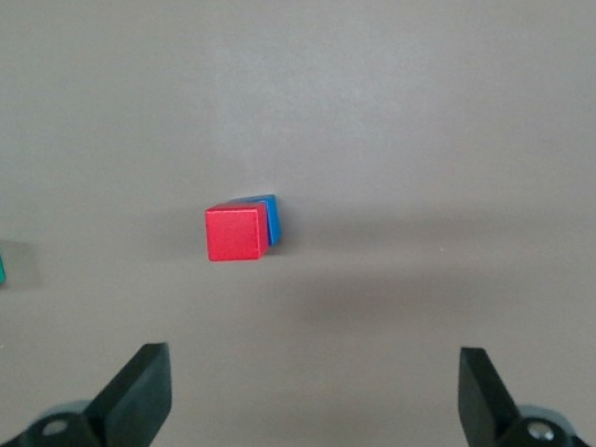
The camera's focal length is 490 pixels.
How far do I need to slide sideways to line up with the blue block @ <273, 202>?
71 millimeters left
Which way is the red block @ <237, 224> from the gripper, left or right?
Left
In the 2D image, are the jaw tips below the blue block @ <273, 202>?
Yes
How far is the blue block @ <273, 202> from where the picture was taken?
~541 millimeters
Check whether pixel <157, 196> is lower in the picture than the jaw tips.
No
